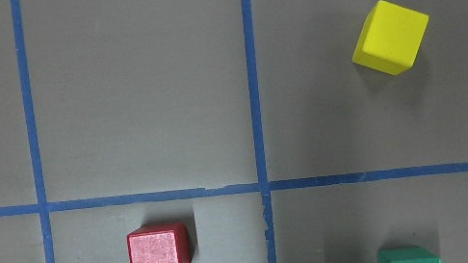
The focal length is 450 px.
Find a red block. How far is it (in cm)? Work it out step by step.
Pixel: (159, 248)
Opposite edges: (129, 256), (189, 248)
Apparent span = sqrt((189 - 129)^2 + (256 - 248)^2) = 61 px
Physical span: about 6.3 cm
Depth = focal length * physical span / apparent span = 450 * 6.3 / 61 = 46.5 cm
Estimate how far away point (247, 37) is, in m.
0.461
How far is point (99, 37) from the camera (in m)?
0.465
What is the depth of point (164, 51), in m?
0.465
